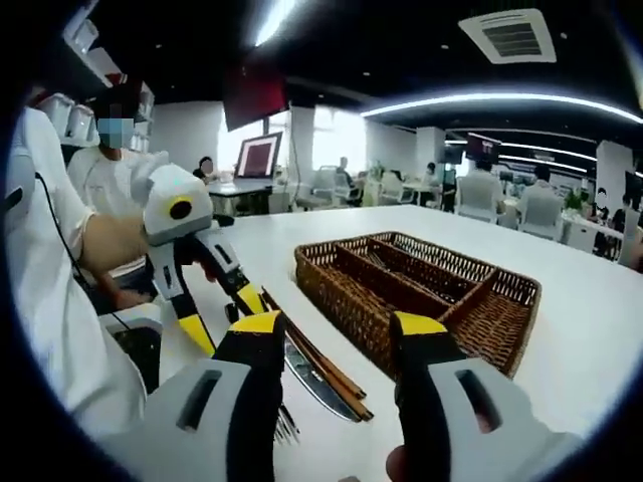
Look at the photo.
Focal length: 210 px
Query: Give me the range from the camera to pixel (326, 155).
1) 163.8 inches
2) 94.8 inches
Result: 1
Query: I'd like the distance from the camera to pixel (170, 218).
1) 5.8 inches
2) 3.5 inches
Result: 1
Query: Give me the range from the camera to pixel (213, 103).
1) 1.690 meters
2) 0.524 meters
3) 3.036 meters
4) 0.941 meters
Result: 3
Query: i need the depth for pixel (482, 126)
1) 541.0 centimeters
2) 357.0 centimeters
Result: 2
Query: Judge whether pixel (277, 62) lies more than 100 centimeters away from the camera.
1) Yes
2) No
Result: 2
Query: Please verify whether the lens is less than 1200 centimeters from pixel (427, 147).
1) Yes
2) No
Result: 1
